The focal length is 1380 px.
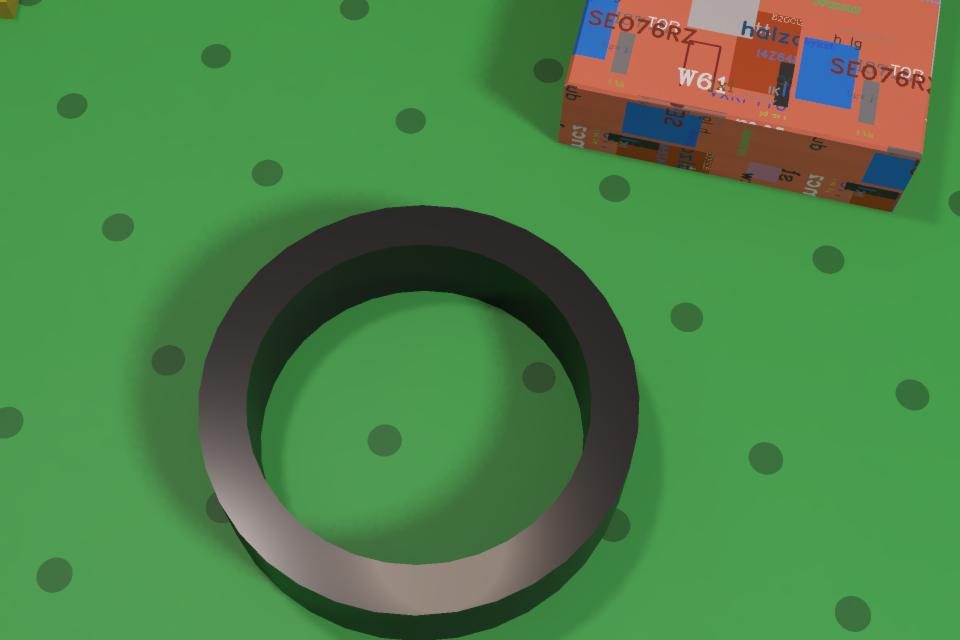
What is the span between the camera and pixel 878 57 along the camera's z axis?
1.119 feet

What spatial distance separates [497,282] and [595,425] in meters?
0.047

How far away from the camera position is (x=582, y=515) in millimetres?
293

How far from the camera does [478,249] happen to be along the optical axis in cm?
32.1

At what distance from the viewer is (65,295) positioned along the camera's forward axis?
0.342m

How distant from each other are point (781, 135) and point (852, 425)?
7.2 centimetres

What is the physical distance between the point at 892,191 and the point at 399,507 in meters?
0.145

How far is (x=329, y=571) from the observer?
0.288m

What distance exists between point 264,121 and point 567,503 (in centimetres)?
13.7

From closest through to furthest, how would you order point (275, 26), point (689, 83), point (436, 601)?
1. point (436, 601)
2. point (689, 83)
3. point (275, 26)

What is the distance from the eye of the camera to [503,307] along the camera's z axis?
0.339 meters

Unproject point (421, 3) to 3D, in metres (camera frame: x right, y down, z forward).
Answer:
(-0.016, -0.087, 0.381)

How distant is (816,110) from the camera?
33.4cm

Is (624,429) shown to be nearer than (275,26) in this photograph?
Yes

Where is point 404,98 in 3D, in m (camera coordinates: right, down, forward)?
(-0.020, -0.059, 0.367)

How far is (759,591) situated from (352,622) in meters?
0.091

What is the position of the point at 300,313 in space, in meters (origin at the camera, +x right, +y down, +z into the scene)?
(-0.042, -0.002, 0.324)

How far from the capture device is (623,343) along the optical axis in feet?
1.019

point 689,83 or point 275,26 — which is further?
point 275,26

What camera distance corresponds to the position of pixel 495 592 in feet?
0.939

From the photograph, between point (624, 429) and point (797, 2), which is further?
point (797, 2)

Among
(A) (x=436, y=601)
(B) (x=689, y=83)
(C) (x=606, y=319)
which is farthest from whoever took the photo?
(B) (x=689, y=83)

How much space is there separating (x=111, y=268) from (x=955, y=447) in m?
0.209
